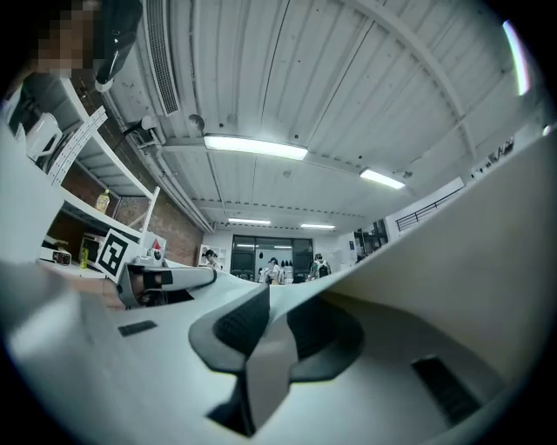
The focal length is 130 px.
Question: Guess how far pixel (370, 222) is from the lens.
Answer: approximately 4.34 metres

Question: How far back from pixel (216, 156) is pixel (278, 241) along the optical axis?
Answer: approximately 2.77 metres

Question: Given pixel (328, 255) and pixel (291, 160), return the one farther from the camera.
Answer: pixel (328, 255)

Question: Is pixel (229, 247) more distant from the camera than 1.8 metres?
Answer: yes

